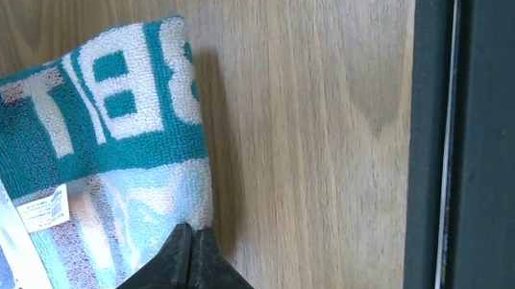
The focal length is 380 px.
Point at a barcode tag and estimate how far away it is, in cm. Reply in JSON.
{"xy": [41, 214], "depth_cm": 19.2}
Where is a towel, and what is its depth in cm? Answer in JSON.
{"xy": [95, 162], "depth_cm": 18.1}
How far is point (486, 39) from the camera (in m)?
0.159
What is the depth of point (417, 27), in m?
0.164
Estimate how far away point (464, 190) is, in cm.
17.3
